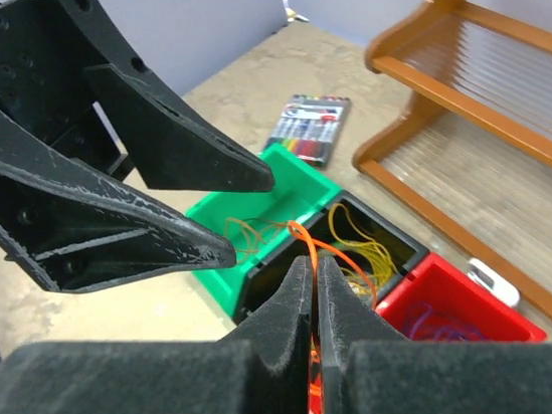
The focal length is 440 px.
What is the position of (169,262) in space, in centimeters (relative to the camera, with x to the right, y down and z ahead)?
(-4.4, 2.4, 18.8)

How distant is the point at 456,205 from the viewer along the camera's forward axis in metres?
0.514

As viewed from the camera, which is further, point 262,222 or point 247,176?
point 262,222

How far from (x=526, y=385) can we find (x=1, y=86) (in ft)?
0.662

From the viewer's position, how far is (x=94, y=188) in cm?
16.5

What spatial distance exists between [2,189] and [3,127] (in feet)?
0.086

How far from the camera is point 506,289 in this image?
409mm

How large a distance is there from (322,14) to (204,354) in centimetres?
87.5

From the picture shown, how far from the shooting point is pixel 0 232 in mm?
174

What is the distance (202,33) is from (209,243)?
0.741 m

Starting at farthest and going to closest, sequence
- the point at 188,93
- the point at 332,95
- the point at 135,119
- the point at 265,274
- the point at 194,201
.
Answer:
the point at 188,93
the point at 332,95
the point at 194,201
the point at 265,274
the point at 135,119

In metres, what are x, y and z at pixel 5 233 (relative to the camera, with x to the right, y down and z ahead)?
(-0.101, 0.010, 0.174)

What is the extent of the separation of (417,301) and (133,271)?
0.967 ft

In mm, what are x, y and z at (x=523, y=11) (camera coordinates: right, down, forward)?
(282, -224, 476)

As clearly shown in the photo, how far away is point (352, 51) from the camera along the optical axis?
0.762m

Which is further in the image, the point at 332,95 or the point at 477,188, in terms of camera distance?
the point at 332,95

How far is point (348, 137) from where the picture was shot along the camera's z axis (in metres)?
0.635

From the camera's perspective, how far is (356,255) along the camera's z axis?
48.7 centimetres

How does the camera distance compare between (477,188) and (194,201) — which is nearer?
(477,188)

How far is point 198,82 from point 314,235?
524 mm

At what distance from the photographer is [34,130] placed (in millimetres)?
191

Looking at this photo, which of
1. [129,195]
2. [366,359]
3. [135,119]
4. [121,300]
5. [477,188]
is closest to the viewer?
[366,359]

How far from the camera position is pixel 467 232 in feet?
1.529
